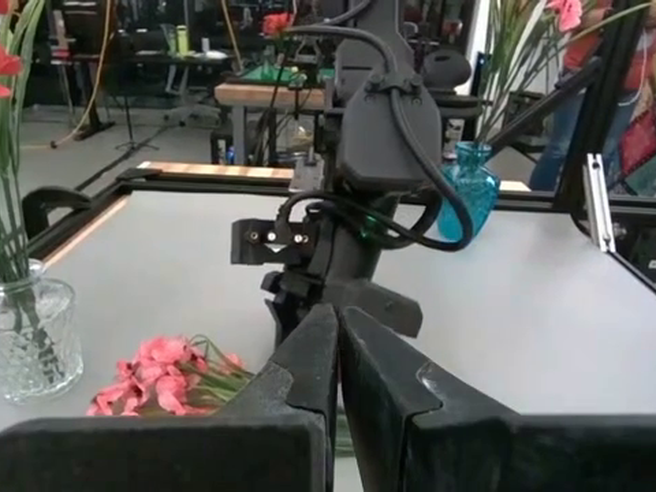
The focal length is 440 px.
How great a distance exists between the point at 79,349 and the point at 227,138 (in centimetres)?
244.2

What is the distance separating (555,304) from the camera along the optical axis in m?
0.500

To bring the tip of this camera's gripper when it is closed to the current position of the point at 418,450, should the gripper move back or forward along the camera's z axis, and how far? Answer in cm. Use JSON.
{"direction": "back", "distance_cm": 5.4}

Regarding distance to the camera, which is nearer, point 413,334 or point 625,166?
point 413,334

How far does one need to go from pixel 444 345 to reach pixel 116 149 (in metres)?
4.028

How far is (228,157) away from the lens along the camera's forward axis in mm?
2621

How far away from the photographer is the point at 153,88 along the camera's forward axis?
4415 mm

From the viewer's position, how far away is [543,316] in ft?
1.563

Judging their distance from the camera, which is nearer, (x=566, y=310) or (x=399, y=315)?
(x=399, y=315)

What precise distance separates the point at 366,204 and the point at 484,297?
0.820 feet

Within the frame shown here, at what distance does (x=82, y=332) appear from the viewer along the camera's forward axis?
39.7cm

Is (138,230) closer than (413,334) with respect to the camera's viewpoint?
No

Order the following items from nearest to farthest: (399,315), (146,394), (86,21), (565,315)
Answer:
(399,315), (146,394), (565,315), (86,21)

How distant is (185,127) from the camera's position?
444.7cm

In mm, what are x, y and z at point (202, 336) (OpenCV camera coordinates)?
(-117, 84, 403)

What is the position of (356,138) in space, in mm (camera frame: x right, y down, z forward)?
(16, -62, 260)

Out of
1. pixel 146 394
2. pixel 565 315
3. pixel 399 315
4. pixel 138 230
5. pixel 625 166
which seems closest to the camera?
pixel 399 315

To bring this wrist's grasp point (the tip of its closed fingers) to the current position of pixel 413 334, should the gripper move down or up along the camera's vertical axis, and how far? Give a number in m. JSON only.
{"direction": "down", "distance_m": 0.033}

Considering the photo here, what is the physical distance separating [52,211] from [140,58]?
13.211 feet

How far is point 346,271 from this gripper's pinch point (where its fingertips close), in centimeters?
20.1

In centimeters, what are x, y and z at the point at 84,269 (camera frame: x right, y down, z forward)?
(-28.5, 2.8, 49.5)

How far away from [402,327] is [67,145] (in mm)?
4440

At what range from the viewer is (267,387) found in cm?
6.5

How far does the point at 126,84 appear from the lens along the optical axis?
4.347 m

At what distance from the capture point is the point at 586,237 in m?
0.664

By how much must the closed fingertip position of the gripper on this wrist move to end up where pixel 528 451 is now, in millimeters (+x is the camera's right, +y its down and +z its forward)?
(14, -4, -73)

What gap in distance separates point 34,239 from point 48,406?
0.286m
